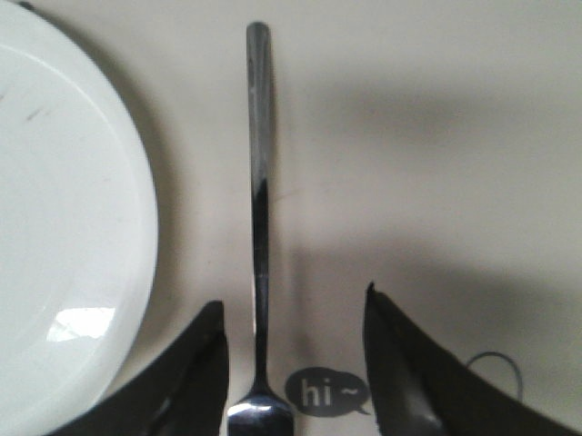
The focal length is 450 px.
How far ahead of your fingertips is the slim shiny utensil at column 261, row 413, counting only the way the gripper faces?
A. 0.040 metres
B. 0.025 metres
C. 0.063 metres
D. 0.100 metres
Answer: B.
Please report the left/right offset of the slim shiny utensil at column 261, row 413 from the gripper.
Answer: 0.013 metres left
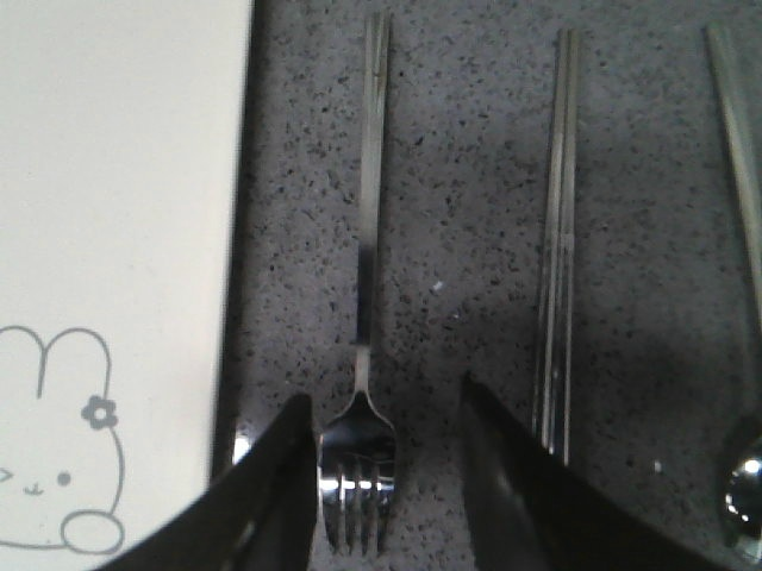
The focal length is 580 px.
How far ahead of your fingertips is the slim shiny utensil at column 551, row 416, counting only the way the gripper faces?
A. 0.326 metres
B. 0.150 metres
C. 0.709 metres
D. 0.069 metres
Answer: D.
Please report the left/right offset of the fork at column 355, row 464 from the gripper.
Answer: 0.010 metres left
